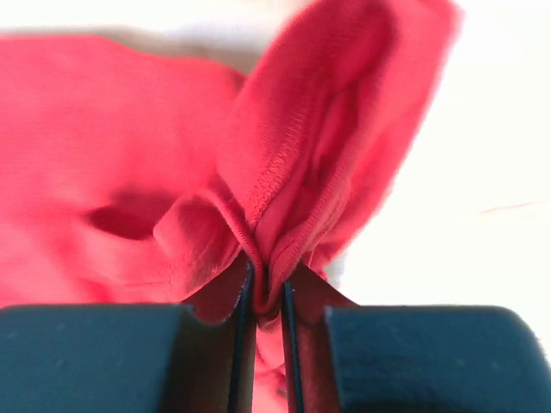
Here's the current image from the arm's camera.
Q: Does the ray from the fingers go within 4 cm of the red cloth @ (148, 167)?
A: No
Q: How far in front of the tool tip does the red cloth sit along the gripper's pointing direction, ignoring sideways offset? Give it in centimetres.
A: 4.6 cm
